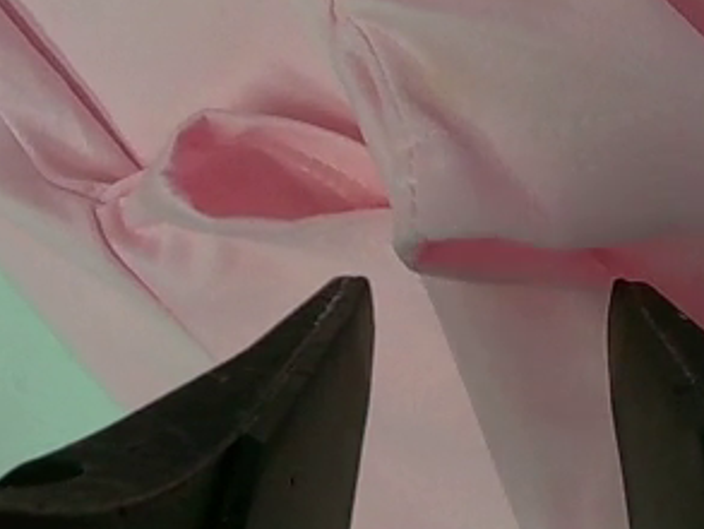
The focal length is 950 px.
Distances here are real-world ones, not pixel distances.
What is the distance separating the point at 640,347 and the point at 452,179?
4.5 cm

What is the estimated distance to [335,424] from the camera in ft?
0.415

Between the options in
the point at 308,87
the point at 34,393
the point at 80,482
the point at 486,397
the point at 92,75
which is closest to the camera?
the point at 80,482

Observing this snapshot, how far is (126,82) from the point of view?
0.730 ft

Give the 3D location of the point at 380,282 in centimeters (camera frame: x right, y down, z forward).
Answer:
(0.7, 0.4, 20.9)

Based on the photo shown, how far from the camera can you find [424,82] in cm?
15.1

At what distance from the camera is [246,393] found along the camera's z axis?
10.0 cm

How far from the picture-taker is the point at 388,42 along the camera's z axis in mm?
152

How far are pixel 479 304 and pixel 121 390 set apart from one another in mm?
155

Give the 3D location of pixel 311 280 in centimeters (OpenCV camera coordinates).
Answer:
(-0.9, 0.3, 21.9)

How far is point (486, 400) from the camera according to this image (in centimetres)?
17.1

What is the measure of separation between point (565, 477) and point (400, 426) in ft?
0.200

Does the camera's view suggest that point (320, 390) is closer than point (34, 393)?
Yes

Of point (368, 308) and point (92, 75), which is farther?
point (92, 75)

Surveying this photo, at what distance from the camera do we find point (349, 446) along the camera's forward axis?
138 millimetres

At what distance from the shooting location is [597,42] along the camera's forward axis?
0.140 metres

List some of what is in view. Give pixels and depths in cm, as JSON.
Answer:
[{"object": "pink t-shirt", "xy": [616, 123], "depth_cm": 14.1}]

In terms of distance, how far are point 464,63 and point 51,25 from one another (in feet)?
0.388
